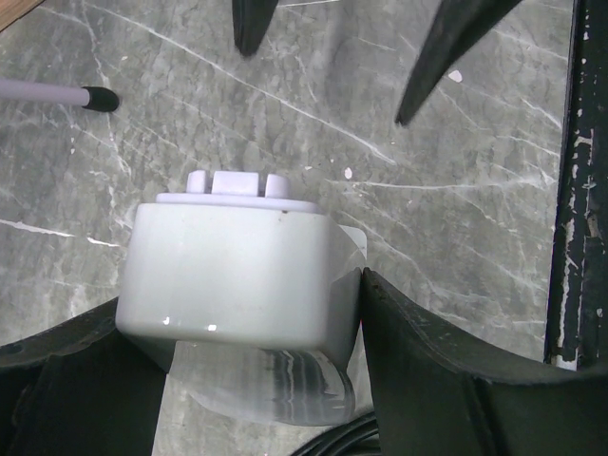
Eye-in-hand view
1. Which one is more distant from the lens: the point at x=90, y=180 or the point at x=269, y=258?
The point at x=90, y=180 is further.
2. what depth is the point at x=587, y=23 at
Somewhere near 295 millimeters.
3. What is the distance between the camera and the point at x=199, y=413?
I'd say 256 millimeters.
